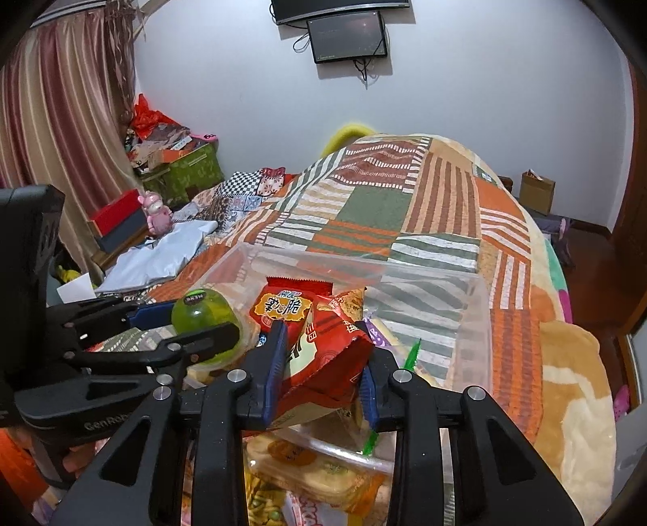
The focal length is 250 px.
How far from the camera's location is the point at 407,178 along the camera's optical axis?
1.410 feet

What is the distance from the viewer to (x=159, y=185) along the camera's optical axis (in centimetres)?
134.8

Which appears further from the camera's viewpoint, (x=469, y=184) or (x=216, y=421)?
(x=469, y=184)

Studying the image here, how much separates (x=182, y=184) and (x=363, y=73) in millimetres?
1249

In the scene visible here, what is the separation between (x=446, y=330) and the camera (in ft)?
0.74

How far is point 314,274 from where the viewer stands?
0.830 feet

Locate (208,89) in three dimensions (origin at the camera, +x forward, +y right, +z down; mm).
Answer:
(1285, -750, -1244)

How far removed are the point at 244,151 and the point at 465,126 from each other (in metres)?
1.45

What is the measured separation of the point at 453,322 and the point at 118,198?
1.32 m

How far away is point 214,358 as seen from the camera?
14.4 cm

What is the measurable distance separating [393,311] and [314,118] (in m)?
1.42

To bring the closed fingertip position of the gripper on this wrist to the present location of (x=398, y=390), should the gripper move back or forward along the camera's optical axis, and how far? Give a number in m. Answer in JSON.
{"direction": "back", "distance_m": 0.058}

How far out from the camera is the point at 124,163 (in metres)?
1.24

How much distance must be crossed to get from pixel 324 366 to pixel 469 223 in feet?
1.16

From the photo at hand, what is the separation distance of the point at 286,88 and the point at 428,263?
1.44m

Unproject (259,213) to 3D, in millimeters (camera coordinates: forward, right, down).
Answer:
(473, -111, -109)

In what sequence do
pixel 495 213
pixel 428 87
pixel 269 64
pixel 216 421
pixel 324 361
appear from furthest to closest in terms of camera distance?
pixel 269 64, pixel 428 87, pixel 495 213, pixel 324 361, pixel 216 421

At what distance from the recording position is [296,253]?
25.0 centimetres

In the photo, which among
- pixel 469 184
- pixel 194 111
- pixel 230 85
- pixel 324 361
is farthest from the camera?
pixel 194 111

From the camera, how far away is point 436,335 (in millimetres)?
223

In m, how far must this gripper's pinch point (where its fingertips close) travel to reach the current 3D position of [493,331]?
0.20

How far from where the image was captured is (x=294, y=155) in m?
1.51

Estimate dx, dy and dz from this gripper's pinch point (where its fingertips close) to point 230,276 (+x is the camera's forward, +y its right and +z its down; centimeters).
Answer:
(13.9, -9.7, -2.8)

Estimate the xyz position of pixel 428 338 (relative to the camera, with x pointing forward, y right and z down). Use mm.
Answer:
(222, 110, 69)

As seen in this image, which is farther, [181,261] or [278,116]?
[278,116]

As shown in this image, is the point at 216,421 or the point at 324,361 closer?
the point at 216,421

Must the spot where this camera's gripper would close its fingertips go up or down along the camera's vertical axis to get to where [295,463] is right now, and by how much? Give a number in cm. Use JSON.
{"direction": "down", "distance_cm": 7.6}
